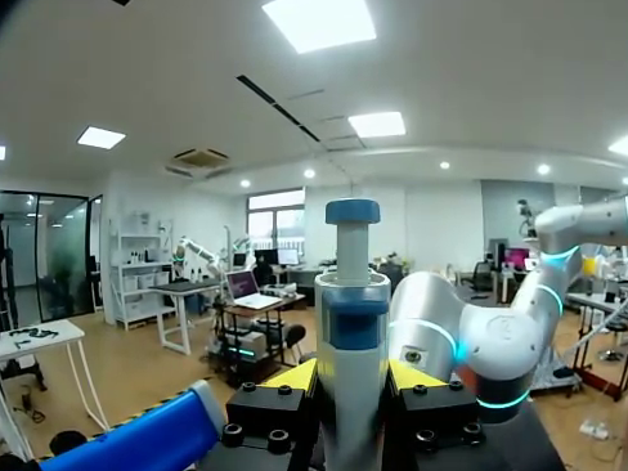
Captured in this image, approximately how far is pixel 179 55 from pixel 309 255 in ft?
15.347

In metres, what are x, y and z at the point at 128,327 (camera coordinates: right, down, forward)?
(-2.990, 1.332, 3.395)

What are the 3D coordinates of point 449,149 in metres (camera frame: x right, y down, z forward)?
(1.849, -1.242, 3.353)

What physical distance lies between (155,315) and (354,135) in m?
4.280

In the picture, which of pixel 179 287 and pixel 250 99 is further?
pixel 179 287

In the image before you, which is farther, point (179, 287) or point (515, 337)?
point (179, 287)

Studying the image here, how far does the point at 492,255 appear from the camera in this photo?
438.5 centimetres

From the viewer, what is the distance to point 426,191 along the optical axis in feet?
16.425

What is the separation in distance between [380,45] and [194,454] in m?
2.241

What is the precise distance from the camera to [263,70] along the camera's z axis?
194.3 centimetres

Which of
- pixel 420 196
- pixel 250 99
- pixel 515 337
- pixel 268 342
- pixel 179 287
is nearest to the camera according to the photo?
pixel 515 337

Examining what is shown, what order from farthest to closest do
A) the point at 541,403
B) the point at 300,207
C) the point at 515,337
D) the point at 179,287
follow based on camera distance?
the point at 300,207, the point at 179,287, the point at 541,403, the point at 515,337

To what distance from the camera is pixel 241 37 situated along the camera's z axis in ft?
4.950

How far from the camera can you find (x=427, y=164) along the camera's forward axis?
4.102 m

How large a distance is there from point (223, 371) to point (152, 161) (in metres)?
3.300

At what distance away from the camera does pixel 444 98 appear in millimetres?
2242

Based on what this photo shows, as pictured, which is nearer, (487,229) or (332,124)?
(332,124)

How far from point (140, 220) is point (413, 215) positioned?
16.381ft

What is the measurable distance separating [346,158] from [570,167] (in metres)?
3.879

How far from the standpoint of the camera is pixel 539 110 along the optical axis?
1911mm

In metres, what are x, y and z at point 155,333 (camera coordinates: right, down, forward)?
(-2.347, 1.335, 3.282)

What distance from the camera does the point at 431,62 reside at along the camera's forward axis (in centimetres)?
171.8

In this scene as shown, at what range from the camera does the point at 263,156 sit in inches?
162.75
